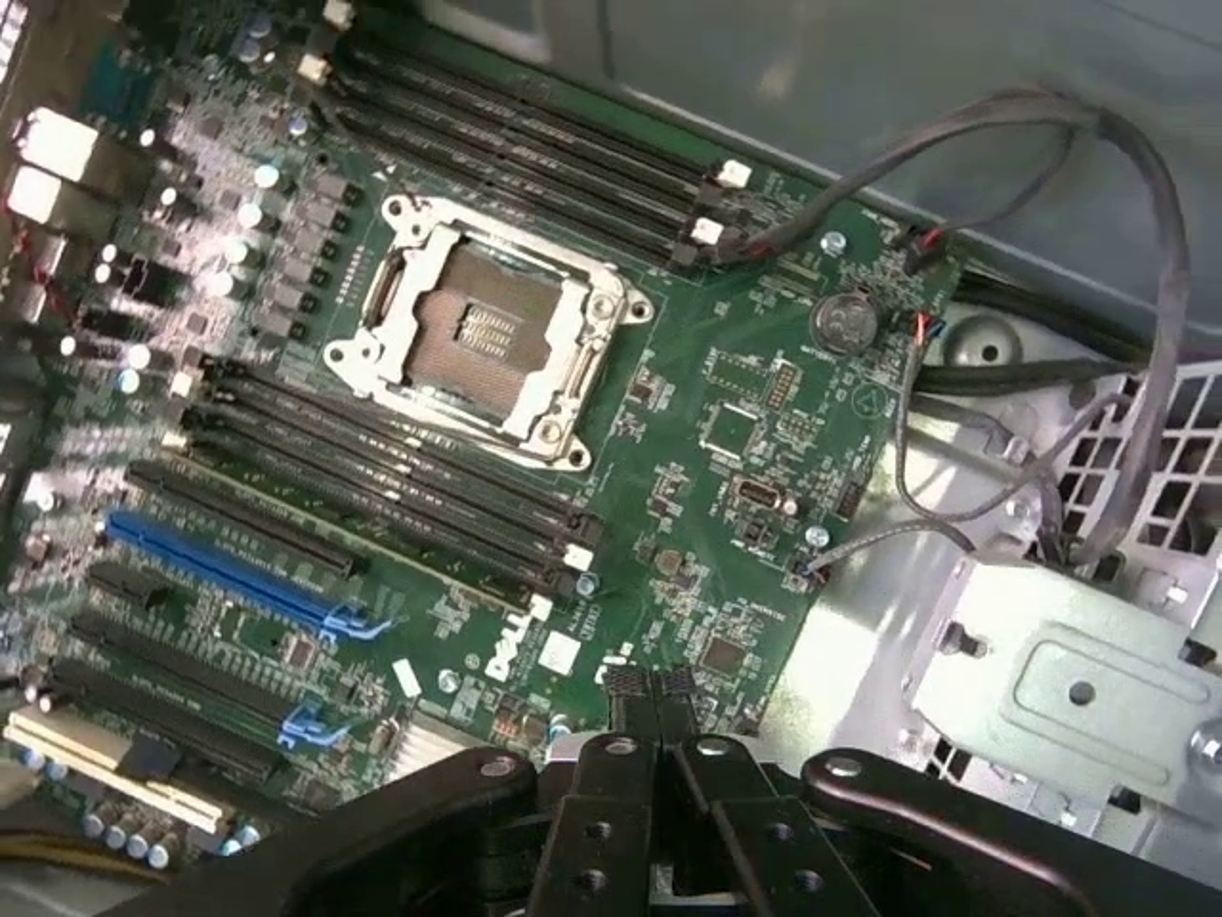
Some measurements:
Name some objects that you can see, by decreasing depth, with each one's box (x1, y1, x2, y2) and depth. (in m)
green computer motherboard: [0, 2, 959, 850], 0.276 m
black memory slot: [52, 659, 281, 781], 0.273 m
black memory slot: [69, 609, 294, 726], 0.272 m
black memory slot: [233, 401, 563, 567], 0.270 m
black memory slot: [220, 416, 573, 594], 0.270 m
black memory slot: [86, 560, 170, 609], 0.269 m
black cable: [953, 271, 1149, 365], 0.269 m
black memory slot: [126, 460, 361, 577], 0.268 m
blue expansion slot: [107, 510, 391, 640], 0.268 m
black memory slot: [210, 359, 603, 546], 0.267 m
black cable: [915, 359, 1140, 397], 0.267 m
black memory slot: [221, 380, 575, 558], 0.263 m
black memory slot: [336, 61, 695, 235], 0.262 m
black memory slot: [336, 103, 670, 267], 0.262 m
black memory slot: [340, 32, 705, 195], 0.259 m
black cable: [932, 128, 1079, 237], 0.177 m
black cable: [714, 90, 1190, 564], 0.165 m

